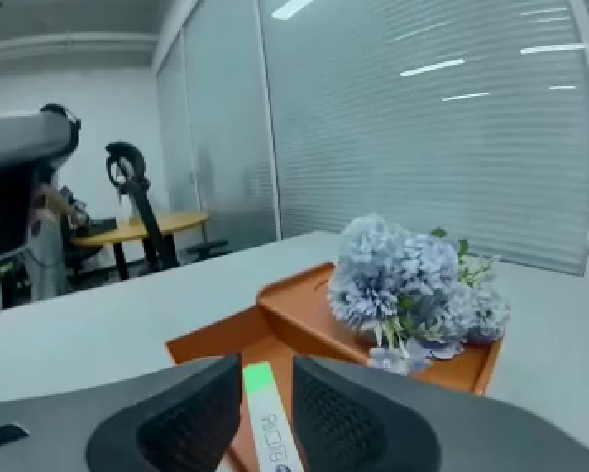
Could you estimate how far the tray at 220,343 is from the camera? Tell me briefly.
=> 28.4 centimetres from the camera.
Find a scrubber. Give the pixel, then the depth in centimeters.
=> This image doesn't seem to have a scrubber in it.
